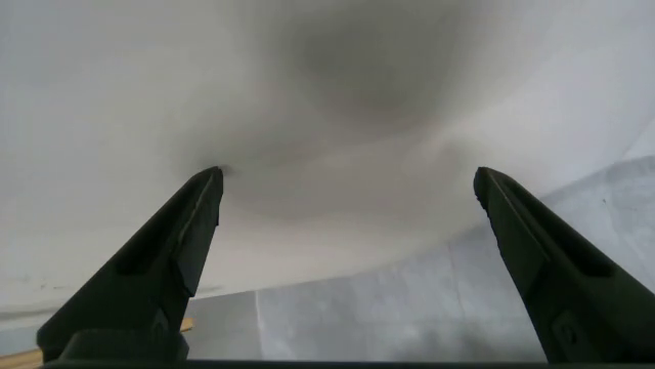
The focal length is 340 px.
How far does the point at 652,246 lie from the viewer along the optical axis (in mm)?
493

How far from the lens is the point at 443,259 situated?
674 mm

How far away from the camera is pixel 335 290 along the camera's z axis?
2.680ft

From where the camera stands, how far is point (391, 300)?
2.400ft

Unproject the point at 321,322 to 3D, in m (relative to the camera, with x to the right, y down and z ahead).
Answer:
(-0.009, 0.342, 0.829)

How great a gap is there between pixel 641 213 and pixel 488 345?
0.328 meters

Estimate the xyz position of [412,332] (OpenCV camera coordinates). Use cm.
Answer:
(18.3, 30.9, 69.6)

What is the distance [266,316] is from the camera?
3.057 ft

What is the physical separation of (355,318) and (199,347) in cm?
36.7

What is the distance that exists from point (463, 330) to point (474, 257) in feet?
0.464

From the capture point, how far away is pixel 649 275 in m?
0.492

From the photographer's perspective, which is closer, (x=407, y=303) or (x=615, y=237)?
(x=615, y=237)

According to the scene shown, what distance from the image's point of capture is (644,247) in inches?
19.60

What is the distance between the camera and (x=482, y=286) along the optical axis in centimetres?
62.7

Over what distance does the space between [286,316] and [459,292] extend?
46.2 centimetres

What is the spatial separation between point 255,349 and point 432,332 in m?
0.459

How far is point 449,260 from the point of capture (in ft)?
2.188

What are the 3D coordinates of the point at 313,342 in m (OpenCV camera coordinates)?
(-0.029, 0.397, 0.836)

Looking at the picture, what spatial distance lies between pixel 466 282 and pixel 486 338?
0.341ft
